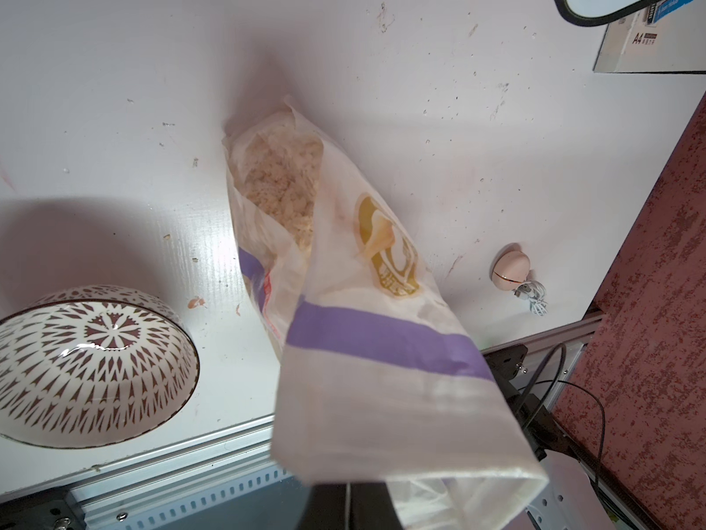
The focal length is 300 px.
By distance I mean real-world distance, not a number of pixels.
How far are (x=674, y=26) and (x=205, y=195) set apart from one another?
46.5cm

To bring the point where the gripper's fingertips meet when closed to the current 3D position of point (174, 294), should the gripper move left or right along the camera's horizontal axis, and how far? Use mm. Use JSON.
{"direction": "left", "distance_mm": 142}

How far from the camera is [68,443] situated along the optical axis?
194 millimetres

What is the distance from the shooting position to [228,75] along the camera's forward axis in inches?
7.33

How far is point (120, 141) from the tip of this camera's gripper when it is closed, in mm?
204

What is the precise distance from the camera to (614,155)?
378 mm

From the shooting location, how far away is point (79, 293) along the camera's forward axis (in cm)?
16.2

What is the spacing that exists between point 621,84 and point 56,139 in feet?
1.650

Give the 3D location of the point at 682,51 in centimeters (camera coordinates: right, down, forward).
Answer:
(35.5, -21.5, 32.4)

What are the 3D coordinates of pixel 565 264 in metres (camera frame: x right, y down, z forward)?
(0.317, -0.001, 0.450)

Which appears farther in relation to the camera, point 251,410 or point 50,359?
point 251,410

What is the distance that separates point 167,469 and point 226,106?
1.154 ft

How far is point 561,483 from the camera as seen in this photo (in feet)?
1.015

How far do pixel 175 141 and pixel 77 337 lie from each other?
14.7 centimetres

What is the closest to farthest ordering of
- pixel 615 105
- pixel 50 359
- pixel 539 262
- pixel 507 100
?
pixel 50 359, pixel 507 100, pixel 615 105, pixel 539 262

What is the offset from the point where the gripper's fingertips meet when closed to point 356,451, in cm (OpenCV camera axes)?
(0.2, -0.8, -2.4)

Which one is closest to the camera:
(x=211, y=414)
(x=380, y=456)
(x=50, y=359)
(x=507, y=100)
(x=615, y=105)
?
(x=380, y=456)

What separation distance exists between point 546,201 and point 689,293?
0.338 meters

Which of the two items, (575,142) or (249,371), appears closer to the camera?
(249,371)

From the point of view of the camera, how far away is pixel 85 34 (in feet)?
0.504

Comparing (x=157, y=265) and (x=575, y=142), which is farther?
(x=575, y=142)

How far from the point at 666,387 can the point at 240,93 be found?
754 millimetres

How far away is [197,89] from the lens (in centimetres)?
18.3

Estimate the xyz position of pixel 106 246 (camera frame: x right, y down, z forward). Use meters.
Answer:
(-0.170, -0.012, 0.201)

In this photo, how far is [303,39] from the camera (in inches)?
7.61

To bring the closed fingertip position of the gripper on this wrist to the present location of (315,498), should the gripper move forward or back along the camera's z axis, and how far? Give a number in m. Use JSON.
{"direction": "back", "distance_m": 0.031}

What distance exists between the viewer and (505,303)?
0.433 metres
